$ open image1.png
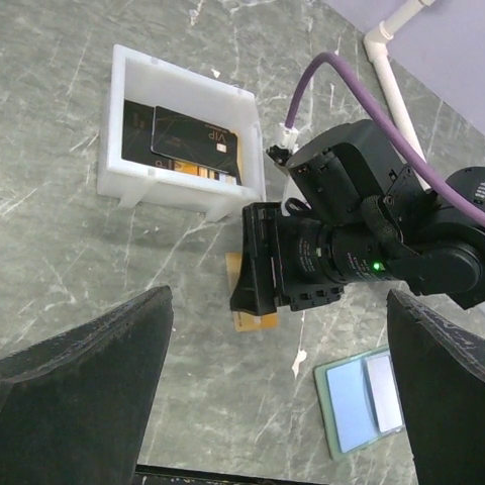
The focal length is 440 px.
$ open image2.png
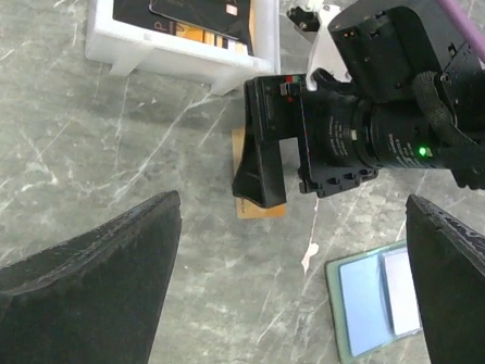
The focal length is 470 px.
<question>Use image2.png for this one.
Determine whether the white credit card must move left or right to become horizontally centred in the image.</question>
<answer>Left.</answer>
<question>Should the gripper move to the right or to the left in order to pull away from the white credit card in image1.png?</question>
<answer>Left.</answer>
